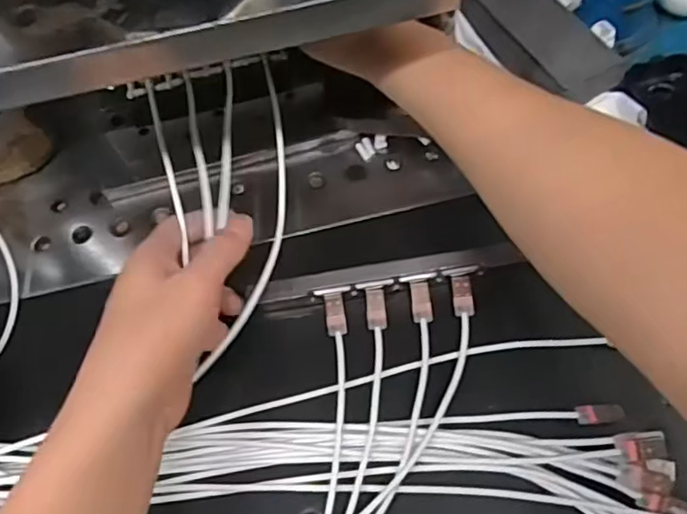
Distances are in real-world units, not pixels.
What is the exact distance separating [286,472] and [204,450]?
0.05 meters

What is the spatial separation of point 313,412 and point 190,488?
0.275 ft

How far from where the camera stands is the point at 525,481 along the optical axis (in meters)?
0.34

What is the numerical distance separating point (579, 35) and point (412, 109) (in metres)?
0.16

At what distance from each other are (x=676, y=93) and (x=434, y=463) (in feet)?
1.06

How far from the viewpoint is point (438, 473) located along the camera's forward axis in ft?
1.13

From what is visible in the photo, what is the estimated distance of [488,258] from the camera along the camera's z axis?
395mm

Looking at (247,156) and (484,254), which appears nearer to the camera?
(484,254)

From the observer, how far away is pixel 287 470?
350 mm

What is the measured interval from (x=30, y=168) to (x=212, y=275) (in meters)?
0.25

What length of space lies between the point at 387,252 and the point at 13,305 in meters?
0.30

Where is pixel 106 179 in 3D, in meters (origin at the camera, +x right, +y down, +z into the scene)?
(-0.218, -0.071, 0.541)

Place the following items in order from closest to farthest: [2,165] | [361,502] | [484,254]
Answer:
1. [361,502]
2. [484,254]
3. [2,165]

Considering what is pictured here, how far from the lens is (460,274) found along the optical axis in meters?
0.39

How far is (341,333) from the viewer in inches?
15.06

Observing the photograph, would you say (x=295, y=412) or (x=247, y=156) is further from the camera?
(x=247, y=156)

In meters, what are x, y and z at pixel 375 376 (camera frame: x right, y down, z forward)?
(0.020, 0.074, 0.366)

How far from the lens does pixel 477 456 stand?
348 millimetres

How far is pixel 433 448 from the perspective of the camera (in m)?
0.35

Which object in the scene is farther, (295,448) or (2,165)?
(2,165)

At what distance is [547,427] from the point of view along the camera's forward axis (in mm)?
353

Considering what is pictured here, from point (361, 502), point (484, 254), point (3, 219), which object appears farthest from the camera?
point (3, 219)

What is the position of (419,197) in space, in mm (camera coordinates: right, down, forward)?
(58, -45, 444)
